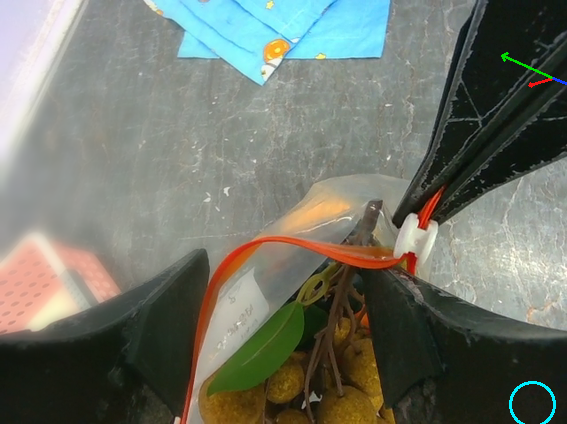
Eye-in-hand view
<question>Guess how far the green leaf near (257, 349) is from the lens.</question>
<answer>From the lens, the green leaf near (257, 349) is about 0.131 meters away.</answer>
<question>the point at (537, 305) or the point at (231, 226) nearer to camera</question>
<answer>In the depth comparison of the point at (537, 305) and the point at (231, 226), the closer one is the point at (537, 305).</answer>
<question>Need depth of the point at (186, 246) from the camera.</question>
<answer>The z-distance from the camera to the point at (186, 246) is 0.387 meters.</answer>
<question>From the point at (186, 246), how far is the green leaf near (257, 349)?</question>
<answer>The 3D distance between the point at (186, 246) and the green leaf near (257, 349) comes to 0.276 meters.</answer>
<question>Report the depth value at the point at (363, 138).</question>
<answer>The point at (363, 138) appears at a camera distance of 0.362 meters.</answer>
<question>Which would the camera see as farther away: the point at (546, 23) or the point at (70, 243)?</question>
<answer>Comparing how far the point at (546, 23) and the point at (70, 243) are from the camera, the farther is the point at (70, 243).</answer>
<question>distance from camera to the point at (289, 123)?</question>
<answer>Along the camera's viewing axis, the point at (289, 123) is 0.390 meters out.</answer>
